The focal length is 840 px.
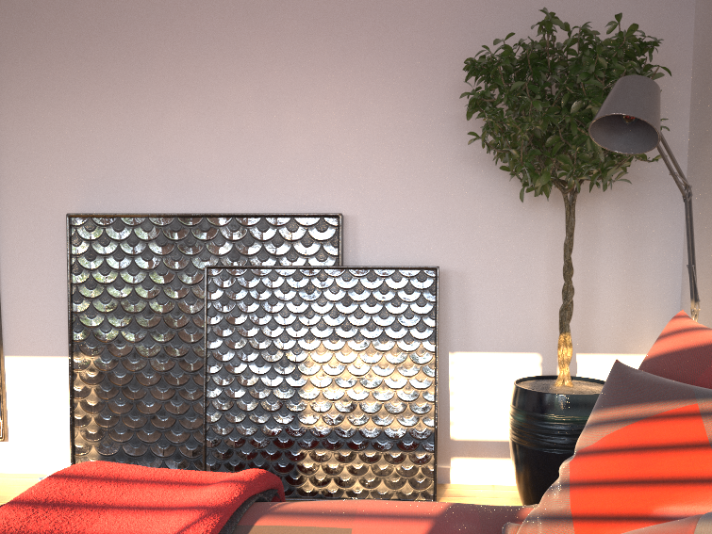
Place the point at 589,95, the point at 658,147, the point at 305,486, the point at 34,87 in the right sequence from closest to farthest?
the point at 658,147 → the point at 589,95 → the point at 305,486 → the point at 34,87

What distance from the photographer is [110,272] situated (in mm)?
3770

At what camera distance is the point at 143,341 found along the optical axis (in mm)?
3759

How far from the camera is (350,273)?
11.9ft

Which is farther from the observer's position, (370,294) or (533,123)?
(370,294)

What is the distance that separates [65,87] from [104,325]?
1.10m

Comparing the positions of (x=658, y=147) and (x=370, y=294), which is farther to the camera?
(x=370, y=294)

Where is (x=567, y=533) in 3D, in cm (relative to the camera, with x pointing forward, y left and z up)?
(153, -39, -50)

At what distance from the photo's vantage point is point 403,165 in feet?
12.3

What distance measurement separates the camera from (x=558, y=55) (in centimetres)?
347

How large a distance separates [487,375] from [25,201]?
2.27 m

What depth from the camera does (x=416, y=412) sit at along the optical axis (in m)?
3.57

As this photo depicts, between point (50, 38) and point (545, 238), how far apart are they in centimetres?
240

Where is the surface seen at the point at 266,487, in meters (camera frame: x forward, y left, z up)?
(2.10, 0.23, -0.56)

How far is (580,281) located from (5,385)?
273 cm

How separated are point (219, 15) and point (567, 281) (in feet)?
6.26

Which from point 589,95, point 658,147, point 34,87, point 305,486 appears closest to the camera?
point 658,147

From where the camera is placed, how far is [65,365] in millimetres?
3907

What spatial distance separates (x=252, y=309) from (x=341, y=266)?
1.43 feet

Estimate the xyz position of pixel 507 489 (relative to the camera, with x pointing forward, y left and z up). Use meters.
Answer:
(3.73, -0.69, -1.01)

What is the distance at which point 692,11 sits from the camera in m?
3.64

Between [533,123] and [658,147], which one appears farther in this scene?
[533,123]

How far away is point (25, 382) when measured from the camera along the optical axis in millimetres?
3923
